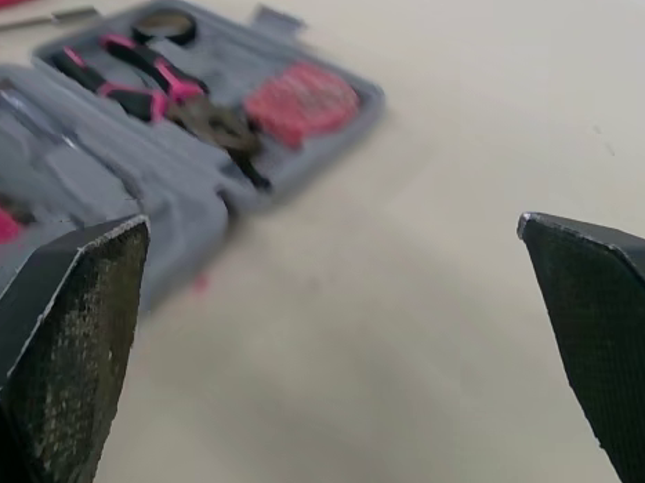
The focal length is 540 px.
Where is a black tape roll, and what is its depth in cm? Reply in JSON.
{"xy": [165, 24], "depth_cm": 37.4}
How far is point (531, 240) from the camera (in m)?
0.099
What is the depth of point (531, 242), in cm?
10.0
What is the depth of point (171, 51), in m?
0.348
